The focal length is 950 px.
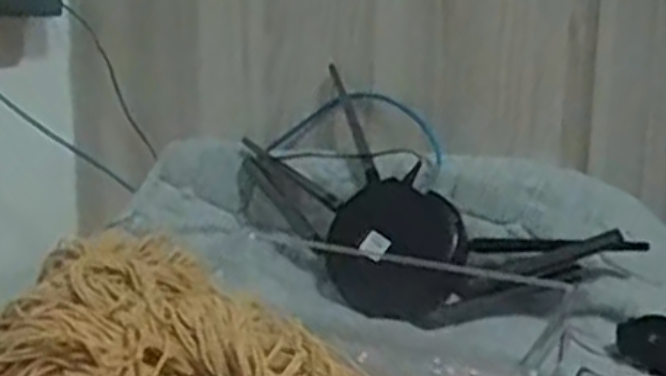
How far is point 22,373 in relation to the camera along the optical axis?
45.9 cm

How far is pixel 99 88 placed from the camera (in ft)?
3.446

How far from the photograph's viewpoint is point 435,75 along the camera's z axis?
84.2 cm

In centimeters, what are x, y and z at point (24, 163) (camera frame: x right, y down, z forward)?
(-33.1, -2.6, 102.1)

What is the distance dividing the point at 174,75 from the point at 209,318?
22.44 inches

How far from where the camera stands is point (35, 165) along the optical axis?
102.4cm

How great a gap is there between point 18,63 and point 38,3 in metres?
0.071

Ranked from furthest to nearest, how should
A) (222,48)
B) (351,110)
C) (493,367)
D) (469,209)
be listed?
(222,48) → (351,110) → (469,209) → (493,367)

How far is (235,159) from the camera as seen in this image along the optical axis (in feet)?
2.978

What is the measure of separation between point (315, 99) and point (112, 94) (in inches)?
10.06

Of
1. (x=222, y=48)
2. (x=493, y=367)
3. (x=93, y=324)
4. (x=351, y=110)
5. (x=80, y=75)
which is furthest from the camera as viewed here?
(x=80, y=75)

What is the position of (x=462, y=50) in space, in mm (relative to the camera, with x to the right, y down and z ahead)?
(113, -120, 827)

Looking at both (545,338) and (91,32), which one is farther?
(91,32)

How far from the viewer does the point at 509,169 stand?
0.782 m

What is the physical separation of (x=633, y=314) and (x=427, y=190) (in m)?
0.190

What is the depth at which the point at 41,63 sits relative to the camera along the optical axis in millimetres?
1058

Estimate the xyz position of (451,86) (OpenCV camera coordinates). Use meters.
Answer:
(0.104, -0.089, 0.836)

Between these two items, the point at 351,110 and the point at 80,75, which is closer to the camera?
the point at 351,110

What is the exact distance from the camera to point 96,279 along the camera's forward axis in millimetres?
506

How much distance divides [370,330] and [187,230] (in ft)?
0.836

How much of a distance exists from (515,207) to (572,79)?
12.0 centimetres

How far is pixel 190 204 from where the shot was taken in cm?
91.5

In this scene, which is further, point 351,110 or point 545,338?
point 351,110
